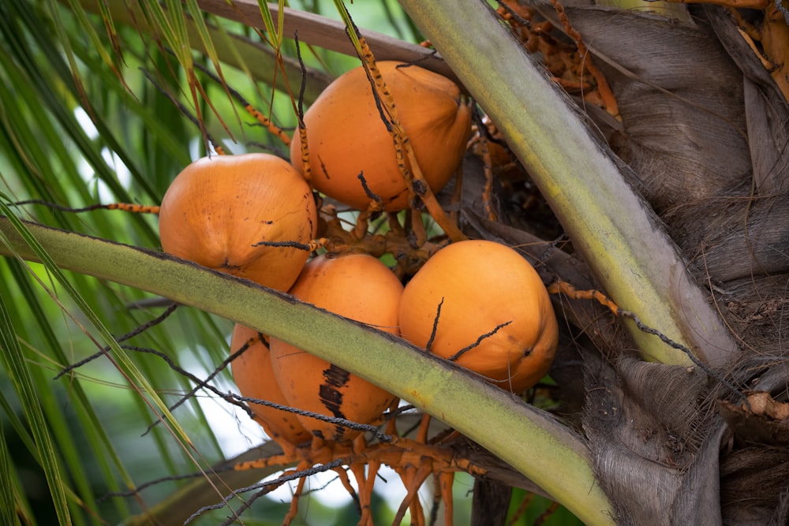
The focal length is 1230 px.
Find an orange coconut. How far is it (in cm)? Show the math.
Pixel: (323, 377)
Edge pixels: (319, 437), (356, 254)
Apparent size = sqrt((356 - 319)**2 + (437 - 254)**2) = 187 px
Actual size ~ 21.0 cm
Distance = focal length * actual size / apparent size = 1230 * 21.0 / 187 = 138.1 cm
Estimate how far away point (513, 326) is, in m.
1.311
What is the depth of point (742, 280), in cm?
135.6
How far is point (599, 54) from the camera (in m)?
1.439
